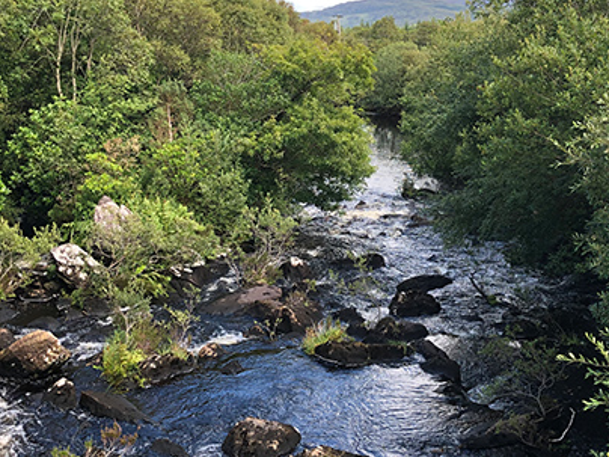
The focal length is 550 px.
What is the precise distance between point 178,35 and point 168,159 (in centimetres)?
1518

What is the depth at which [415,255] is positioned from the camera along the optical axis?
1013 inches

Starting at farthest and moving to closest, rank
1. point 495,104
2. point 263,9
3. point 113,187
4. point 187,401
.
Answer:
point 263,9
point 113,187
point 495,104
point 187,401

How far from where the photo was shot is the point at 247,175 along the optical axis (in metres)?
27.0

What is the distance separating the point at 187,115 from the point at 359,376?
771 inches

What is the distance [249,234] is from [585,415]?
49.0 feet

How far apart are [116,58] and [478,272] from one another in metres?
21.2

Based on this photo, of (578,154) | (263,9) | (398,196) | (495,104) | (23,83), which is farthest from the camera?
(263,9)

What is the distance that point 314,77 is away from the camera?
87.4ft

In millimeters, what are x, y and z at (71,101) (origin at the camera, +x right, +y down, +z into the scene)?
(-10824, -5948, 26326)

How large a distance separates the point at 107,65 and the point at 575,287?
24664mm

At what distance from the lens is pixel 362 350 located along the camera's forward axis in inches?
631

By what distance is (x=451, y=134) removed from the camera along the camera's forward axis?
24.8 m

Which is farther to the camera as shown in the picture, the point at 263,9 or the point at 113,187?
the point at 263,9

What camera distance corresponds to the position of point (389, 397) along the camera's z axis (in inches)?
551

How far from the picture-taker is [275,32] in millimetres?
47965

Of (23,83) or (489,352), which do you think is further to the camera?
(23,83)

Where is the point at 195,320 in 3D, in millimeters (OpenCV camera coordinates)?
(-3567, 3029, 18509)

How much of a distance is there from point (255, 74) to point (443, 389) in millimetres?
21114

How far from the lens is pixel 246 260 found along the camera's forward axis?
2249 cm

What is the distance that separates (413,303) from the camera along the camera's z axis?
1888 centimetres

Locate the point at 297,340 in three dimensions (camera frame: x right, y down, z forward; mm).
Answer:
(-174, 3487, 17315)

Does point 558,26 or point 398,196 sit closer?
point 558,26
